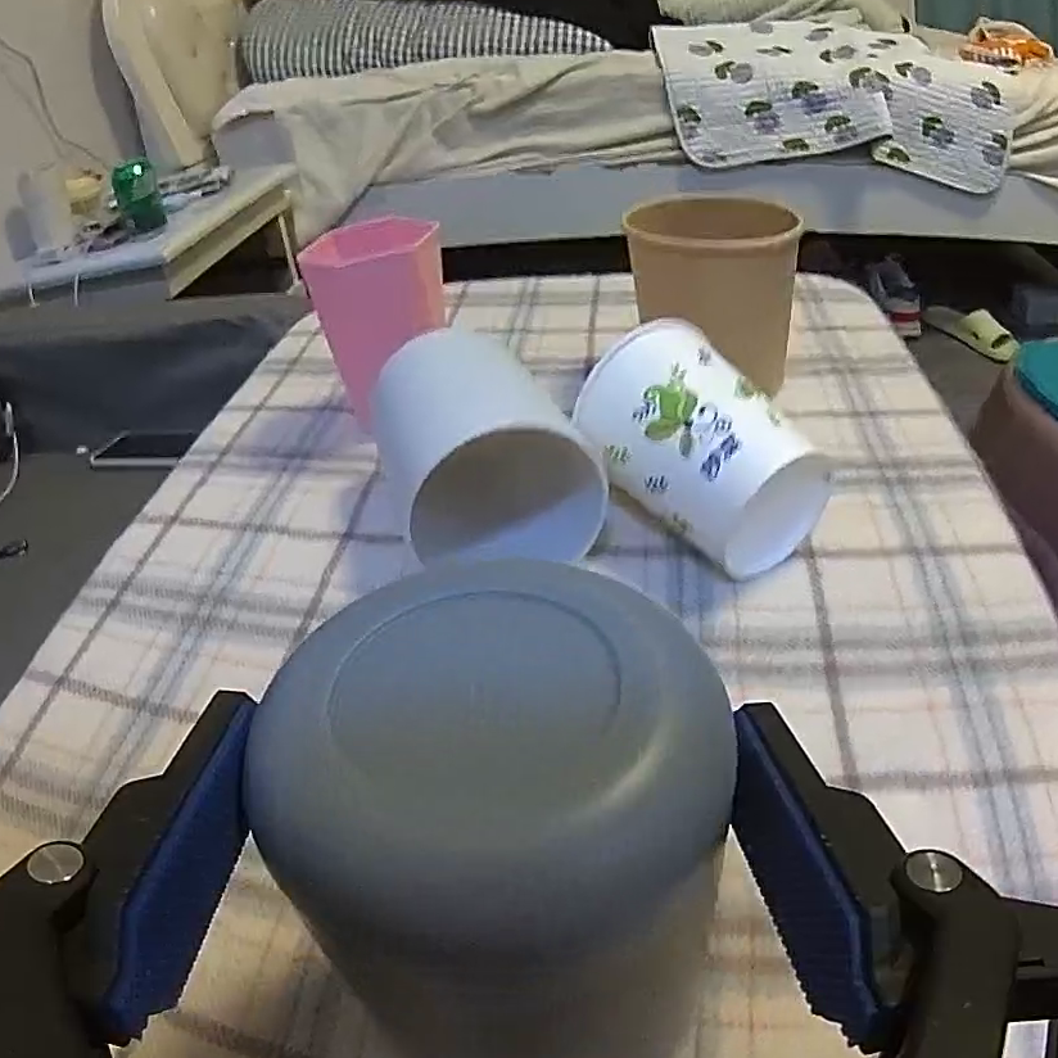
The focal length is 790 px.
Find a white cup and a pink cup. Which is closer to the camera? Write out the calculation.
White cup: pixel (686, 433), depth ≈ 26.0 cm
Pink cup: pixel (371, 276), depth ≈ 33.9 cm
Comparison: 26.0 < 33.9
Closer to the camera: white cup
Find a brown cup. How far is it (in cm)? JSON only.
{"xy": [714, 260], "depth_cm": 32.2}
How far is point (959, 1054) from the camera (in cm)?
4.6
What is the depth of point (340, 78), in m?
1.38
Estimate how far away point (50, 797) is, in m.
0.22
